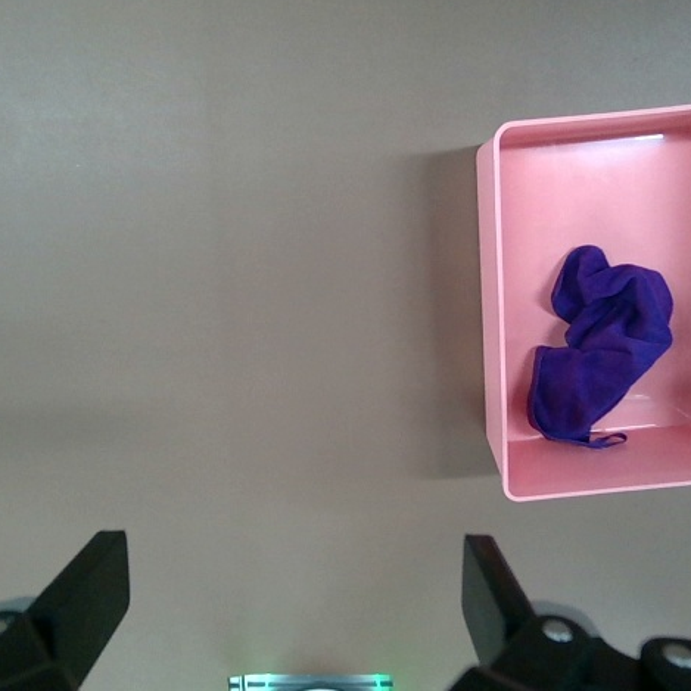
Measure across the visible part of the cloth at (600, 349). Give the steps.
Actual span ≈ 17.9 cm
Edges: (570, 442), (629, 266)
Apparent span = √((629 − 570)² + (442 − 266)²) = 186 px
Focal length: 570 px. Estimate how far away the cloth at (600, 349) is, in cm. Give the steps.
Distance from the camera = focal length × actual span ÷ apparent span = 570 × 17.9 ÷ 186 = 54.9 cm
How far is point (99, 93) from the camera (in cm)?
51.5
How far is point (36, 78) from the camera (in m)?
0.512
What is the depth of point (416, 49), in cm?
50.6
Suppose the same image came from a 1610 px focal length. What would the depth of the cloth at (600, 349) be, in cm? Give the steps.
Distance from the camera = focal length × actual span ÷ apparent span = 1610 × 17.9 ÷ 186 = 154.9 cm
